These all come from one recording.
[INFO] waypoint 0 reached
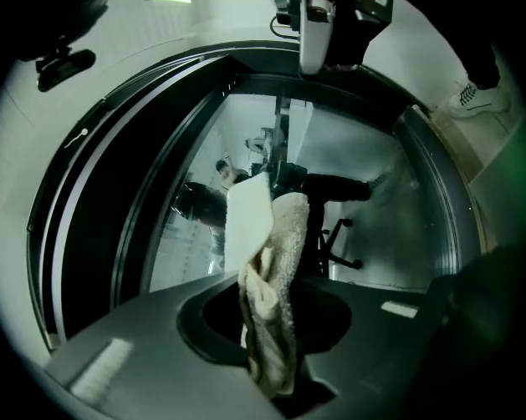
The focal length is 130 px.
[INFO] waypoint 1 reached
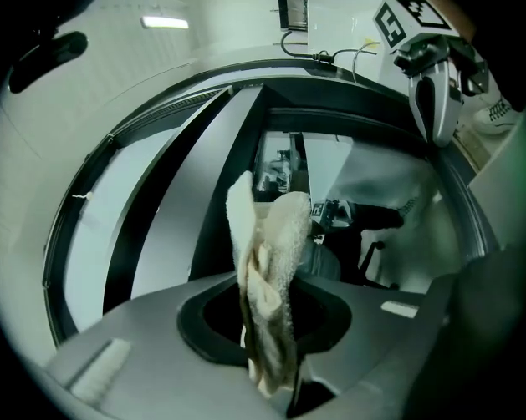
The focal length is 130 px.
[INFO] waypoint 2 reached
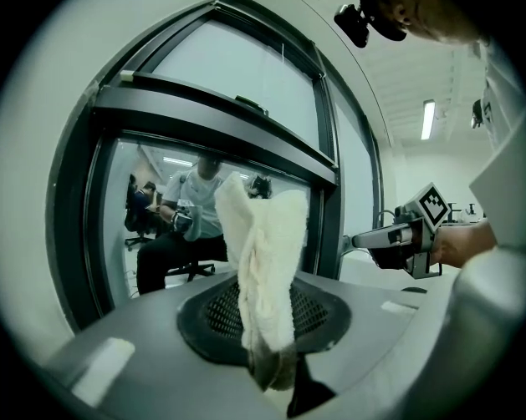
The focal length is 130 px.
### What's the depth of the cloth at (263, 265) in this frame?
95mm.

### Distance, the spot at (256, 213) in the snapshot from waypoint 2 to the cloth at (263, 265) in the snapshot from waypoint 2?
42mm.

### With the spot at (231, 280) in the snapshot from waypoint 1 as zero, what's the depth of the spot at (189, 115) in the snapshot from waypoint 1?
279mm.

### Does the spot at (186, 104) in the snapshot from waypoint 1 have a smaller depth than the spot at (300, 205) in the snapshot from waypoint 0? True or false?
False.

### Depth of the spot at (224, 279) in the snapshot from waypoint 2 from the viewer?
86mm.

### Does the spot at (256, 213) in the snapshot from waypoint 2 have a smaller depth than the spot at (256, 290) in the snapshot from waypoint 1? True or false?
False.

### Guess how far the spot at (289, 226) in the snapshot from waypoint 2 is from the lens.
103mm.

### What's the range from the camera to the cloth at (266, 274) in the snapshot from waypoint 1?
80mm.

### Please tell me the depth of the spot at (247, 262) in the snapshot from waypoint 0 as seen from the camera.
80mm.

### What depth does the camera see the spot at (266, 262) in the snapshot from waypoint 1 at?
81mm.

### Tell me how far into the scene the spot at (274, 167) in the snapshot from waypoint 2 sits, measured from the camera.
423mm.

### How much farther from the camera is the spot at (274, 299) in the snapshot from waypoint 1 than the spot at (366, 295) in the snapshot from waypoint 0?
26mm.

